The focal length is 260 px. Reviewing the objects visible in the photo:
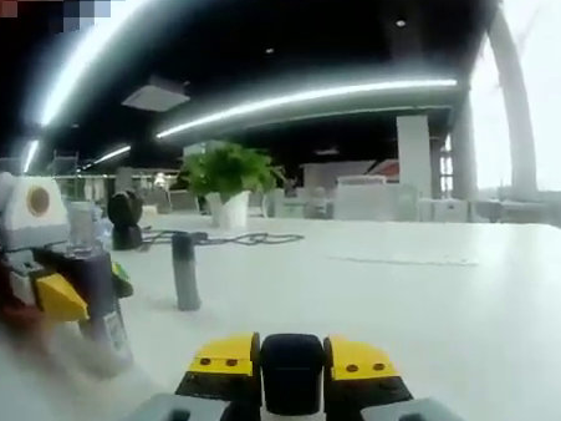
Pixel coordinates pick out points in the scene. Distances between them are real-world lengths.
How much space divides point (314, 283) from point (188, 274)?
17.4 cm

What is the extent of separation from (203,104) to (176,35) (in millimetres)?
1961

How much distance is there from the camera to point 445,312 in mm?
218

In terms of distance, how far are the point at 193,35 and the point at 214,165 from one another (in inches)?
105.70

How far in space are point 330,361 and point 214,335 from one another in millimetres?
161

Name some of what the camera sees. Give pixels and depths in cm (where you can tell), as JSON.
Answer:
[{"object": "bottle", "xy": [97, 295], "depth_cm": 13.0}, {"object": "dark slim cylinder", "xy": [184, 270], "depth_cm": 25.9}, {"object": "potted plant", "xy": [225, 177], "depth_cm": 90.6}, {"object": "small black cap", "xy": [292, 373], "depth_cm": 8.4}, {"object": "black cable", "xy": [228, 237]}, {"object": "white table", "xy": [489, 326], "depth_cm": 16.6}]

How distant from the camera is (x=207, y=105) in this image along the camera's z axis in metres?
4.50

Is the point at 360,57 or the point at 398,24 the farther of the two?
the point at 360,57

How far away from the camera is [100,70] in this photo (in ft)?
9.11

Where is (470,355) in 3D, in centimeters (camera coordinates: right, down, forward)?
(13.9, 10.9, 13.6)

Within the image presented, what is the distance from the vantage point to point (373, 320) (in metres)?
0.23

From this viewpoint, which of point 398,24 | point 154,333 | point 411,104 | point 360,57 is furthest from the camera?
point 411,104

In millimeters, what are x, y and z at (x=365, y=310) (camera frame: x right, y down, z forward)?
(87, 105, 252)

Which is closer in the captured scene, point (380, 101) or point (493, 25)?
point (493, 25)

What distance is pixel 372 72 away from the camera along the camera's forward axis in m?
3.46

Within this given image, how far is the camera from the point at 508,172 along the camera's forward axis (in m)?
1.92

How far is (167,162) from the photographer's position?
5.19 meters

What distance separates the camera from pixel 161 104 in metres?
4.05
